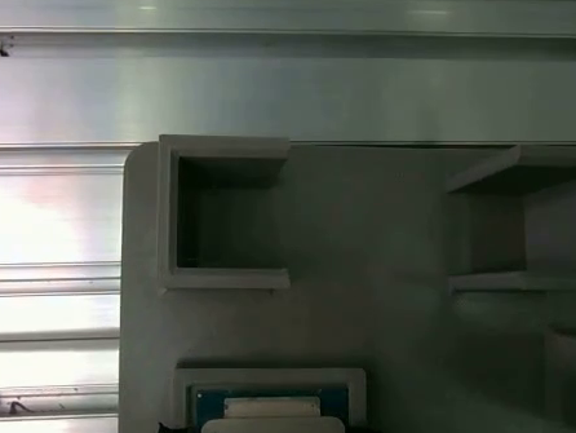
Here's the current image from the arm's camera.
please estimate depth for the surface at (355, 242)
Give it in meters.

About 0.171 meters from the camera.

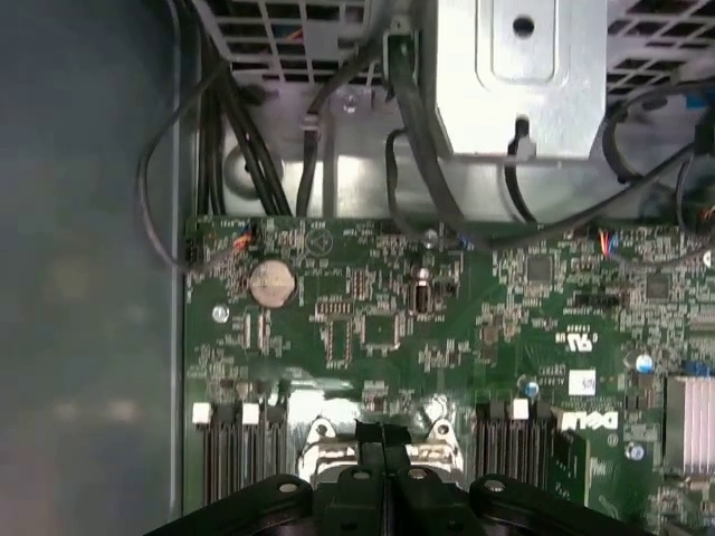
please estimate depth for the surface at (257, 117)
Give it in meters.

About 0.218 meters from the camera.

